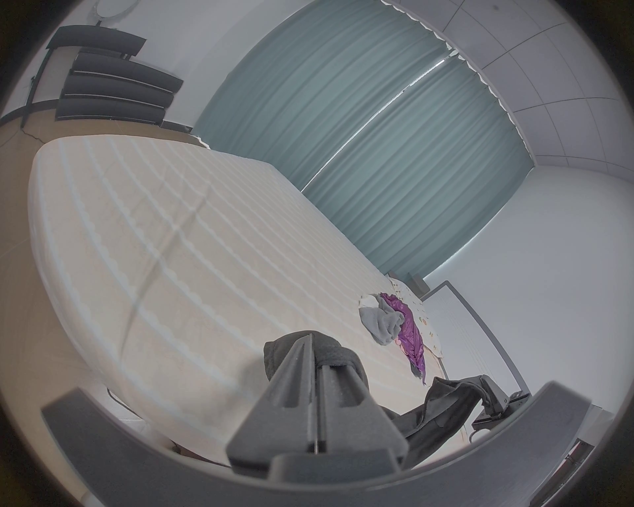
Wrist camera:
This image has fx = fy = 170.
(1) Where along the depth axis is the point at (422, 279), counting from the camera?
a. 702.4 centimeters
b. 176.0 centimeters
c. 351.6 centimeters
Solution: b.
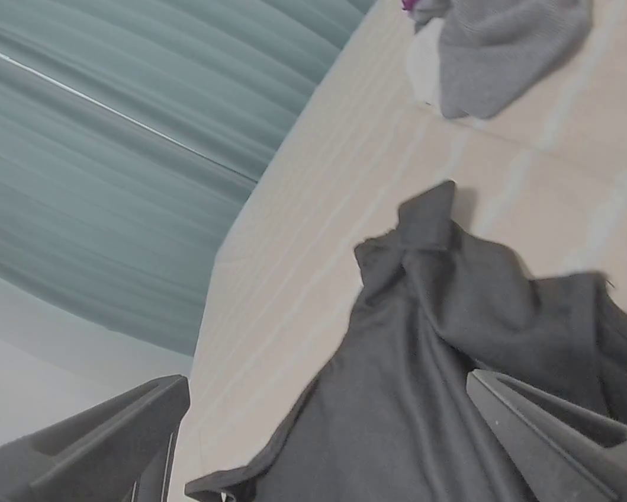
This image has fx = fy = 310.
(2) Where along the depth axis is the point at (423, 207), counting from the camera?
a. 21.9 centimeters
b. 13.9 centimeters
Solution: a.
